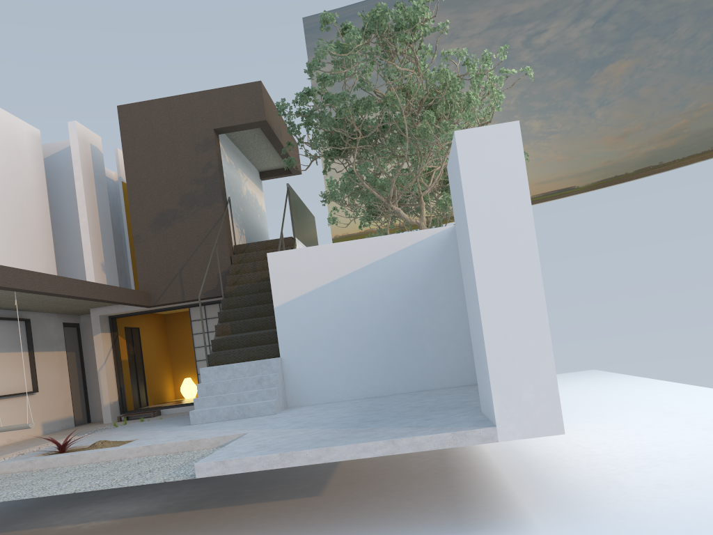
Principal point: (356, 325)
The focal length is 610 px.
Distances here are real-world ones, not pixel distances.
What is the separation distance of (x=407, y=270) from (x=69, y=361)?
23.9 ft

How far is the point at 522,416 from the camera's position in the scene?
4.55 metres

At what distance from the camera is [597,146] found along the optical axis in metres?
19.8

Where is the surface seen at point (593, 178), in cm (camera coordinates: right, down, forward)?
(768, -476, 1992)

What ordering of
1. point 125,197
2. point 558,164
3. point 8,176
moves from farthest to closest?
1. point 558,164
2. point 125,197
3. point 8,176

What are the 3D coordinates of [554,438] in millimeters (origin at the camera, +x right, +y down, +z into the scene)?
(2514, 1432, 7801)

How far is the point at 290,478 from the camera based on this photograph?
24.6ft

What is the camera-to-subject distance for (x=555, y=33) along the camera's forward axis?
66.9 feet

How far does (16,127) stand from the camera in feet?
36.8

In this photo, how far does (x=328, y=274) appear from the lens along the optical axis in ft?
28.8

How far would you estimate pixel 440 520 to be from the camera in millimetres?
4993

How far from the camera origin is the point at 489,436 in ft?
15.0

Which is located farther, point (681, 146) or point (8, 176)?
point (681, 146)

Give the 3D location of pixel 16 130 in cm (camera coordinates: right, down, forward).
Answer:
(-620, -355, 1120)

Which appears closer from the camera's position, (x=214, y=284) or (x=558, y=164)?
(x=214, y=284)

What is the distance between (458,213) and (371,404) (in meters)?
3.20

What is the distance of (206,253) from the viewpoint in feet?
36.5

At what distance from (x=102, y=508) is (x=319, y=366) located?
3.29 metres

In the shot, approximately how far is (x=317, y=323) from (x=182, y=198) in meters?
4.23

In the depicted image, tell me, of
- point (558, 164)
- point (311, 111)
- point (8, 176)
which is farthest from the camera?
point (558, 164)

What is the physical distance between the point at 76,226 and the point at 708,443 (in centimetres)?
1169

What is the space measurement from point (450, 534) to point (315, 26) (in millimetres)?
23184
